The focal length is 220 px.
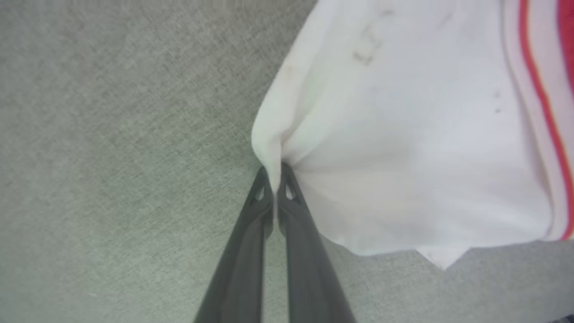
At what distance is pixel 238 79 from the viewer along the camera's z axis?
8.2cm

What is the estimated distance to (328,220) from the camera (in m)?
0.10

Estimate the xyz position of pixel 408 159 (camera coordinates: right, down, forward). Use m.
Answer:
(0.051, 0.002, 0.090)

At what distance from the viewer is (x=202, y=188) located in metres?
0.10

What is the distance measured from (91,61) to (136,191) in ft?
0.20

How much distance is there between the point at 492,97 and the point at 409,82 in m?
0.03

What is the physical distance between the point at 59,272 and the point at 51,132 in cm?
9.6

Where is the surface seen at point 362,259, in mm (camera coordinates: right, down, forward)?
(39, 53, 109)

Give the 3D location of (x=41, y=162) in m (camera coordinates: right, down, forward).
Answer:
(-0.124, 0.004, 0.105)

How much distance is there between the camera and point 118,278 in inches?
5.09

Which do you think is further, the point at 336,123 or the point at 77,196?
the point at 77,196

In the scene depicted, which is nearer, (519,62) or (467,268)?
(519,62)

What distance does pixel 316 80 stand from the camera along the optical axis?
0.08m

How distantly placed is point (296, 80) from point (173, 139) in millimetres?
57

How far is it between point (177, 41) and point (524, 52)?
126 millimetres

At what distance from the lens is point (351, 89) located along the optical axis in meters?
0.08

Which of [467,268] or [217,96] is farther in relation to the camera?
[467,268]

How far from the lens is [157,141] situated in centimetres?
9.4

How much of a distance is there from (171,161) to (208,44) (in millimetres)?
52

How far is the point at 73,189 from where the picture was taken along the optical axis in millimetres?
108

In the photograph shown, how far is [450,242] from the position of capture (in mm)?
100
